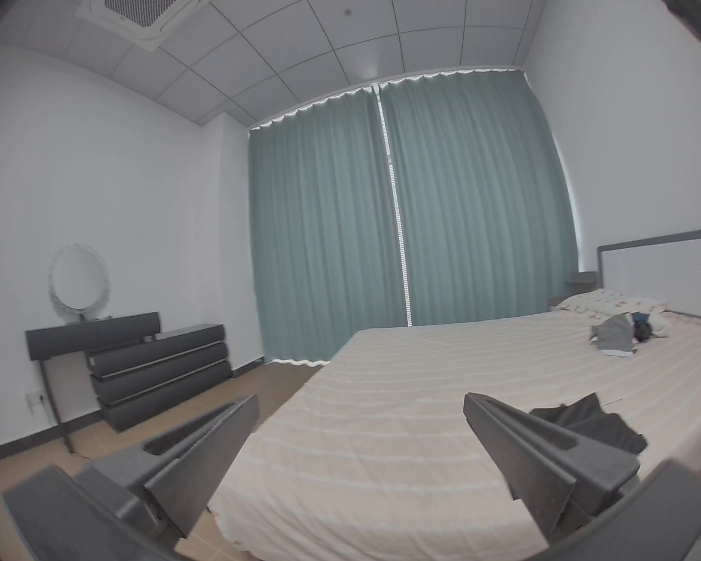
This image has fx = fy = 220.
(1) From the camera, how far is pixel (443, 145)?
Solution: In camera coordinates, pixel (443, 145) has a depth of 1.81 m.
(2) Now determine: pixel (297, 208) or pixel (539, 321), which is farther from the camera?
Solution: Measured from the camera, the farther of pixel (297, 208) and pixel (539, 321) is pixel (297, 208).
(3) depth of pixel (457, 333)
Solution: As far as I can tell, pixel (457, 333) is 1.25 m from the camera.
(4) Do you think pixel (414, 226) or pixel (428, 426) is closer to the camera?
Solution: Out of pixel (414, 226) and pixel (428, 426), closest to the camera is pixel (428, 426).
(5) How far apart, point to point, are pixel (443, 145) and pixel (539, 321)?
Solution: A string stretched from pixel (443, 145) to pixel (539, 321) would measure 1.71 m.
